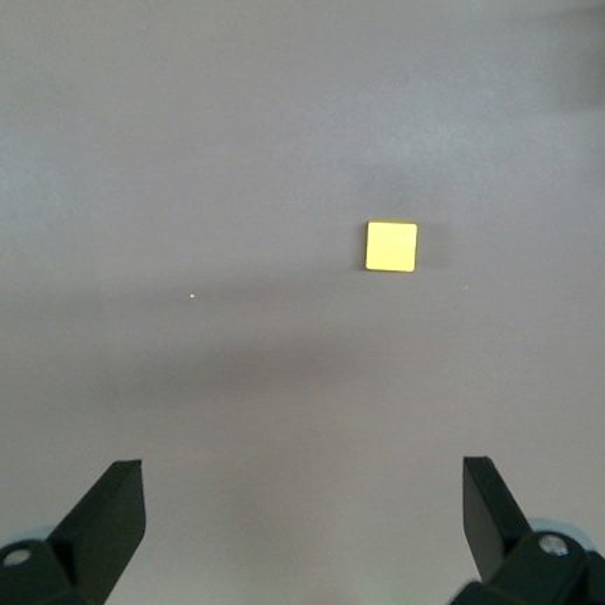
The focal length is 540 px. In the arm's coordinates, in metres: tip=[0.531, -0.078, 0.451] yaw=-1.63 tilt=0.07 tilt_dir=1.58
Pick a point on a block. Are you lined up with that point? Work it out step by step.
Block: at (394, 245)
Spot straight below the gripper: (355, 275)
Gap right in the picture ≈ 0.042 m
Gap up in the picture ≈ 0.037 m
Picture right, in the arm's axes = (cos(yaw), sin(yaw)) = (cos(-1.63), sin(-1.63)) = (-0.059, -0.998)
Picture up, in the arm's axes = (-sin(yaw), cos(yaw)) = (0.998, -0.059)
Move = gap right * picture right + gap up * picture up = 0.042 * (-0.059, -0.998) + 0.037 * (0.998, -0.059) = (0.034, -0.044) m
Goal = tip + move = (0.531, -0.078) + (0.034, -0.044) = (0.565, -0.122) m
Length of the move = sqrt(0.034^2 + (-0.044)^2) = 0.056 m
Lined up (within 0.02 m)? 0.056 >= 0.02, so no
